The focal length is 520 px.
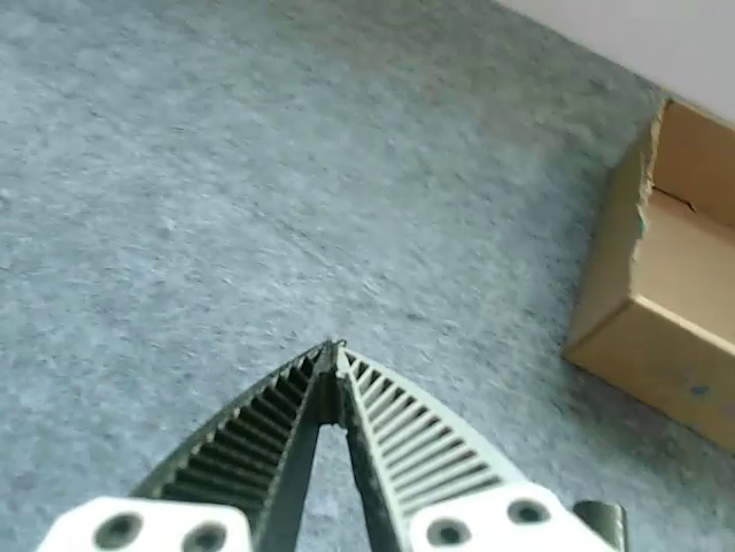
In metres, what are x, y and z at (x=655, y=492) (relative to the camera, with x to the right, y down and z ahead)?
(0.114, 0.086, 0.206)

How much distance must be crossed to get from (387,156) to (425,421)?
0.208 metres

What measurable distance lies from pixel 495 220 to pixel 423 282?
0.062 metres

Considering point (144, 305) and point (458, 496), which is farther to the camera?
point (144, 305)

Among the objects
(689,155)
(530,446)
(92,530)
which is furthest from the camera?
(689,155)

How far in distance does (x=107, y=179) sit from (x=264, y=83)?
10.8 centimetres

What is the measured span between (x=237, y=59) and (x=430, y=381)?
0.221 meters

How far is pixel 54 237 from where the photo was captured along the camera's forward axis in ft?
0.715

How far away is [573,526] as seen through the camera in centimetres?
7.3

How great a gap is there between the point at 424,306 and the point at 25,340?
158mm

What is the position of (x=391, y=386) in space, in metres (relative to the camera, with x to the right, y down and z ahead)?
(0.005, 0.024, 0.112)

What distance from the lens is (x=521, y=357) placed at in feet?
0.753

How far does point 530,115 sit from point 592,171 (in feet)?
0.178

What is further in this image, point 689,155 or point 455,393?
point 689,155

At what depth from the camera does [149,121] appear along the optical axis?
10.48 inches

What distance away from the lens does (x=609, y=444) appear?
0.214 metres

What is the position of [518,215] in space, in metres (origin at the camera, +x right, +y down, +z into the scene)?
(0.081, -0.032, 0.280)

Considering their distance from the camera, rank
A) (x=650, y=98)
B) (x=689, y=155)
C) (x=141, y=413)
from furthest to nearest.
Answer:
(x=650, y=98) → (x=689, y=155) → (x=141, y=413)

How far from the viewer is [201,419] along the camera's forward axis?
0.187 m

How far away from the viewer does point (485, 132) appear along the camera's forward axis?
1.029 feet

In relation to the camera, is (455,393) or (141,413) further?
(455,393)

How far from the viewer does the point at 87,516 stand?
0.236 feet

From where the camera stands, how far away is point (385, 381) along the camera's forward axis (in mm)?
115
